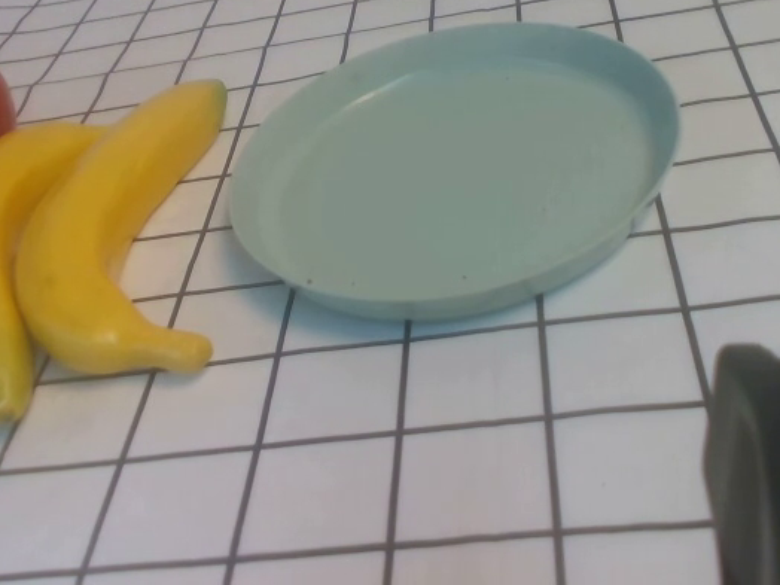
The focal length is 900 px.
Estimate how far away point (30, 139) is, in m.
0.44
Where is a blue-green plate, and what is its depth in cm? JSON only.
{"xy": [462, 168], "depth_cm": 40.7}
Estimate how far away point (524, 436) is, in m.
0.29
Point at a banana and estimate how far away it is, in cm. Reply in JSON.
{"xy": [85, 224], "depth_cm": 37.7}
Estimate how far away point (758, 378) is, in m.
0.10
